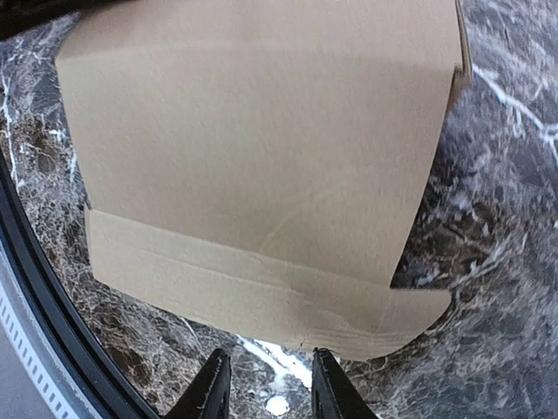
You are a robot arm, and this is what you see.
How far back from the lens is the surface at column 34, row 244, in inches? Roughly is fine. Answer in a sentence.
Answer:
Along the camera's viewing axis, the surface at column 34, row 244 is 9 in out.
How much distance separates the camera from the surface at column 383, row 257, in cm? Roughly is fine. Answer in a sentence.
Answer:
The surface at column 383, row 257 appears at a camera distance of 12 cm.
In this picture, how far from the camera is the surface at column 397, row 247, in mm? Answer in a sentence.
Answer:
The surface at column 397, row 247 appears at a camera distance of 114 mm.
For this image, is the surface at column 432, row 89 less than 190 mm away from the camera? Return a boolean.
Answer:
True
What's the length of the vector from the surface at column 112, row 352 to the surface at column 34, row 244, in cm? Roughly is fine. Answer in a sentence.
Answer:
The direct distance between the surface at column 112, row 352 and the surface at column 34, row 244 works out to 13 cm.
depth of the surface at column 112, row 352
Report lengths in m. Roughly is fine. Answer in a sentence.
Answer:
Relative to the camera, the surface at column 112, row 352 sits at a depth of 0.19 m.
